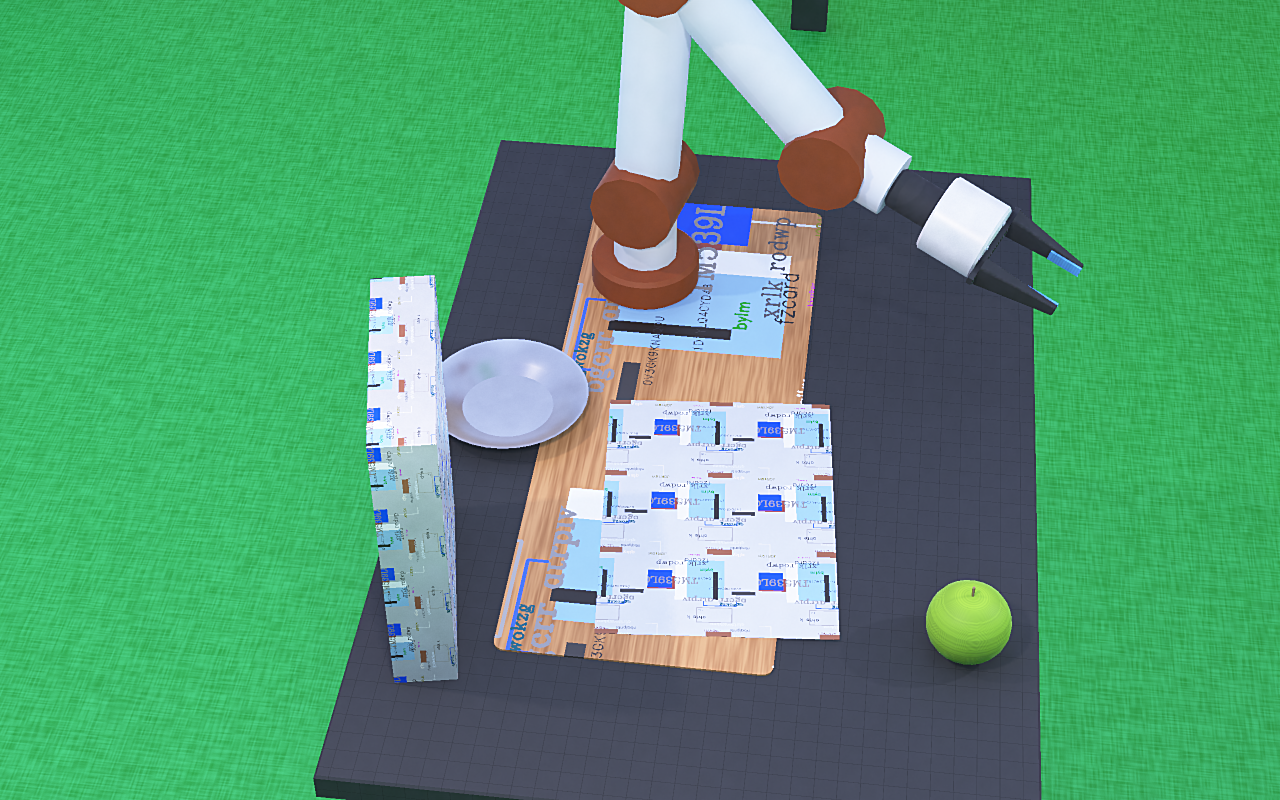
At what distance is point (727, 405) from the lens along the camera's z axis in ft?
6.74

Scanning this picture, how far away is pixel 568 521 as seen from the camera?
1.94 metres

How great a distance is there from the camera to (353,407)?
3440 millimetres

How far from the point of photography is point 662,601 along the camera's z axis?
6.130 ft

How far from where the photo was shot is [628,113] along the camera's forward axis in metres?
2.03

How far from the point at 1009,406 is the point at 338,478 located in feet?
4.96

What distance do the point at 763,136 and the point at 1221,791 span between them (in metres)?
1.60

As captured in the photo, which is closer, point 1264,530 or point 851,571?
point 851,571

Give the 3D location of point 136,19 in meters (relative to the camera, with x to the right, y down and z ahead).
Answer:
(-1.005, -0.759, 4.283)

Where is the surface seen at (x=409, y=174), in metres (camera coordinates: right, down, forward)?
(-0.419, -0.410, 3.901)

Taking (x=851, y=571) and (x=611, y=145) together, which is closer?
(x=851, y=571)

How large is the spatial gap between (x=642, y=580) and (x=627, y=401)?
0.23 metres

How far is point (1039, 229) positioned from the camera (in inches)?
80.16

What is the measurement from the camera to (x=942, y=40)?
422.5 cm

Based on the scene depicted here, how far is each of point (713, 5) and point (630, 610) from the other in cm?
54.8

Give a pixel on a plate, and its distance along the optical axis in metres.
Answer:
(512, 393), 2.061 metres

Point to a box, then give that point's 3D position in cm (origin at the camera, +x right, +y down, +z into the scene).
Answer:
[412, 477], at (-17.4, 5.9, 164.3)

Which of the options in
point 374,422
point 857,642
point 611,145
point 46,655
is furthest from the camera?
point 611,145

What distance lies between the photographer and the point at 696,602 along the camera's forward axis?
1867 millimetres
